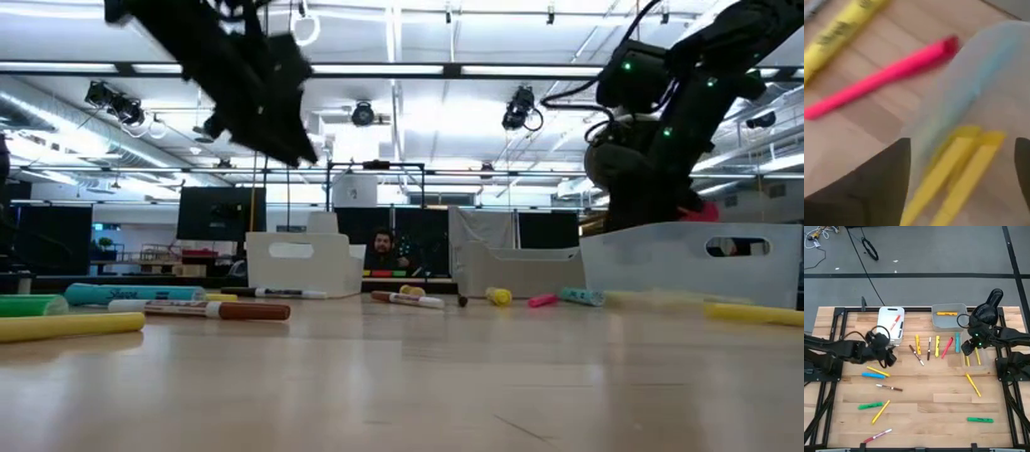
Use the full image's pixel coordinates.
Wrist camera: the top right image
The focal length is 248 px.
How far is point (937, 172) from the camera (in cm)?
18.0
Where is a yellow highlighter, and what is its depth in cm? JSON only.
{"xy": [834, 35], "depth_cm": 19.7}
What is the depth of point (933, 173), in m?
0.18
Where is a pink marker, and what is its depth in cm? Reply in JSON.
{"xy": [882, 77], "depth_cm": 19.4}
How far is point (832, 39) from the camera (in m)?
0.20
